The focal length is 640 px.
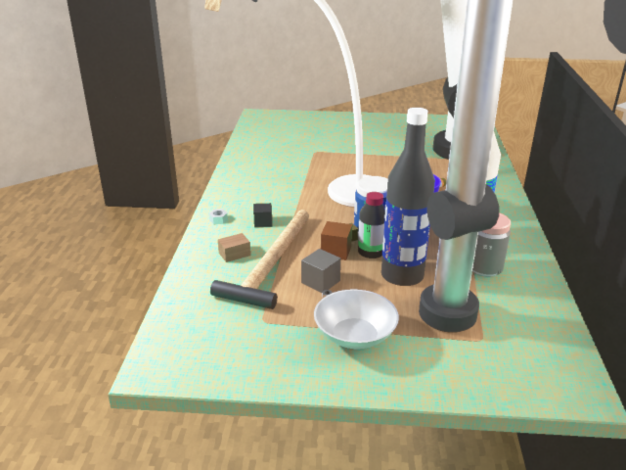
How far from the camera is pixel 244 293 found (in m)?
1.037

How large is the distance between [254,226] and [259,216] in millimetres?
24

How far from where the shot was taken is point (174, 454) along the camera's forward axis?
1804 mm

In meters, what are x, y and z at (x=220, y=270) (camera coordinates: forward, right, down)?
(1.134, -0.165, 0.064)

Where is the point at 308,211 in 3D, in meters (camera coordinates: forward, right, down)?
(1.321, -0.009, -0.050)

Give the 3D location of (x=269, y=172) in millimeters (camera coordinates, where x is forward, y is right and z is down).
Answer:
(1477, -101, -144)

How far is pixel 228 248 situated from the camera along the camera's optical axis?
45.04 inches

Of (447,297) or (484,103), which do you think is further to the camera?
(447,297)

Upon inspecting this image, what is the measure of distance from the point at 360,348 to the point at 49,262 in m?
2.061

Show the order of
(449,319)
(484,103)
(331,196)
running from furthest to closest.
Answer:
(331,196) → (449,319) → (484,103)

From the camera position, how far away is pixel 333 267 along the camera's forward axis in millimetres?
1072

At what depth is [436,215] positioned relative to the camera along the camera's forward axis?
923mm

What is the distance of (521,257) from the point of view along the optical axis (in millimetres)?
1176

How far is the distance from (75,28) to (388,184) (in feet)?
6.806

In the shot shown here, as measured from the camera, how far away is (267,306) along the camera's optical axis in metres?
1.030

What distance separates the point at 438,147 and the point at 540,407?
0.820 meters

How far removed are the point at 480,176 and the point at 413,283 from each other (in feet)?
0.924

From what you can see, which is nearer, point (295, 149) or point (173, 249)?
point (295, 149)

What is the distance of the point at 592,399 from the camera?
873 millimetres

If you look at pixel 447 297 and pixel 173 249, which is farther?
pixel 173 249

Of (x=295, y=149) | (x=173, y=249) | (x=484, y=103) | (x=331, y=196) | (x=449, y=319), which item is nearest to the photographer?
(x=484, y=103)

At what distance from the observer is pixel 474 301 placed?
3.289 feet

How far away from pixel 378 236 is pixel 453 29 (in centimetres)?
55.5
